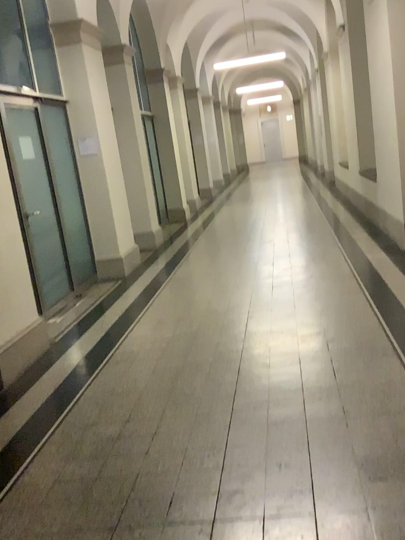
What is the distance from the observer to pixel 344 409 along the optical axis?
3.26 metres

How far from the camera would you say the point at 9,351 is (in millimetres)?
4608

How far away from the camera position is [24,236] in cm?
499

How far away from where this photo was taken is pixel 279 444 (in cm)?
299

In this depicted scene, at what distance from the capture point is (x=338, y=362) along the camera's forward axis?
12.9 feet

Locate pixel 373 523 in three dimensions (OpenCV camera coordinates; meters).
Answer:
(0.63, 0.94, 2.30)

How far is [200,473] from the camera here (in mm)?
2832

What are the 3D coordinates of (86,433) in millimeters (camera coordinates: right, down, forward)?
(-638, 897, 3453)

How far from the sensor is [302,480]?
266cm

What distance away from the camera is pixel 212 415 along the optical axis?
3.44 meters

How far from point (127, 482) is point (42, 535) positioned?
1.47 ft

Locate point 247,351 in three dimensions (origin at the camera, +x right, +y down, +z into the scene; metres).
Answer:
(0.32, 0.57, 4.40)

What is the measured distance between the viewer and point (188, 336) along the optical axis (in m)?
4.93
